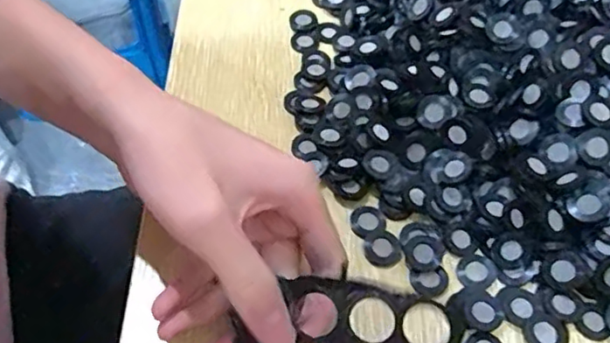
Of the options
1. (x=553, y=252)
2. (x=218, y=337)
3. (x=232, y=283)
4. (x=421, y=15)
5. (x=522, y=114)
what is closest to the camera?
(x=232, y=283)

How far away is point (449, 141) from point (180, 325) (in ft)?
0.572

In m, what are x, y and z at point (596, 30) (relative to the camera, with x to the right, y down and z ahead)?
(0.162, -0.078, 0.347)

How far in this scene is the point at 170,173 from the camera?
23.3 centimetres

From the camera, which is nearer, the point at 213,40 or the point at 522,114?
the point at 522,114

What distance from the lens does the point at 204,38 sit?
393mm

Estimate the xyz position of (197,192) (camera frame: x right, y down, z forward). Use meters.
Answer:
(-0.041, 0.008, 0.228)

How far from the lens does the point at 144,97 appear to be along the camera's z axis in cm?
25.3

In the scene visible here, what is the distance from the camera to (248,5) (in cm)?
41.9

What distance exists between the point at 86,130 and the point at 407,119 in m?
0.172

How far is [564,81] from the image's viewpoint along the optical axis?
333 mm

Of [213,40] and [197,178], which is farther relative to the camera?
[213,40]

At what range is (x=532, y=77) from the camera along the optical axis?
340 mm

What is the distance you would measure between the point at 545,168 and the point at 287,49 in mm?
175

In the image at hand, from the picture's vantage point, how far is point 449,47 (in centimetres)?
36.0

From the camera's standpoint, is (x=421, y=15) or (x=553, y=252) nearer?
(x=553, y=252)

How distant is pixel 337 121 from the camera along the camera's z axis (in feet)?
1.146

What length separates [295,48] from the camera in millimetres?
397

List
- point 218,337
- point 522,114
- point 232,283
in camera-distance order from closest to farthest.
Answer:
point 232,283 → point 218,337 → point 522,114

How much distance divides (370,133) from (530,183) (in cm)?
8.6

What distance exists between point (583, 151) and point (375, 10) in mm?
161

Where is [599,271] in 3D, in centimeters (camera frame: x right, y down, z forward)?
(14.0, 4.8, 29.2)

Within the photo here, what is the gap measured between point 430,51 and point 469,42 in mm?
22
